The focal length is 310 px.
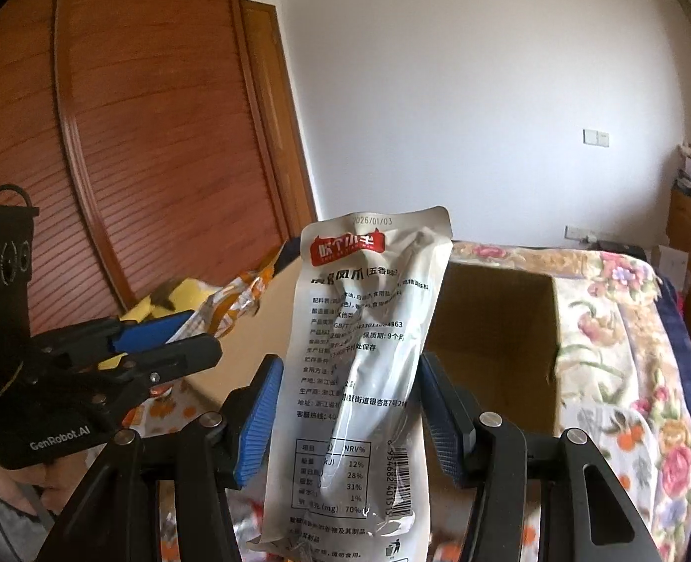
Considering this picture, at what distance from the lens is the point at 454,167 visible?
66.42 inches

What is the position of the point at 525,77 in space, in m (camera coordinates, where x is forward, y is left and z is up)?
(1.183, -0.977, 1.115)

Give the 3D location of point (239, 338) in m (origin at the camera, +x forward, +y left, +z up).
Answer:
(0.306, 0.112, -0.060)

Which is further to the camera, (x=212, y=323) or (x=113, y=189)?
(x=113, y=189)

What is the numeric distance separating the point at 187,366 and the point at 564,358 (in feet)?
2.528

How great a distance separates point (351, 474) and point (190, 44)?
1.137 m

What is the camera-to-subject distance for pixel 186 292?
0.649 meters

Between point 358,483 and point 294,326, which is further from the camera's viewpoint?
point 294,326

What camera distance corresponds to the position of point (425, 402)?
0.096 m

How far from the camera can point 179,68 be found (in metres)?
0.676

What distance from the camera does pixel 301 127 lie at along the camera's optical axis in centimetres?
201.4

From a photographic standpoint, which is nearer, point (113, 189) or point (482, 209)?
point (113, 189)

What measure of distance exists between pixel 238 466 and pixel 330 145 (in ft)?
7.174

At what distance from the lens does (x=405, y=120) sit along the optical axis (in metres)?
1.672

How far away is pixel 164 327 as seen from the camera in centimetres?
16.3

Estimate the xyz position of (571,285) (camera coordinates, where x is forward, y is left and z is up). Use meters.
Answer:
(0.808, -0.742, -0.014)

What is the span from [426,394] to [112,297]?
34.55 inches

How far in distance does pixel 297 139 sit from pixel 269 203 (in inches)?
42.86

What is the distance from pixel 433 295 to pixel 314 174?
223.7cm

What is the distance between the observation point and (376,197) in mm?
2057

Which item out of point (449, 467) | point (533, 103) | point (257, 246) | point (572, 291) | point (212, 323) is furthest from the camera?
point (533, 103)

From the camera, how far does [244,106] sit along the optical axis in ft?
3.107

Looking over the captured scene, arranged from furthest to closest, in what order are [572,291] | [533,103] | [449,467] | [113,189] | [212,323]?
[533,103] → [572,291] → [113,189] → [212,323] → [449,467]
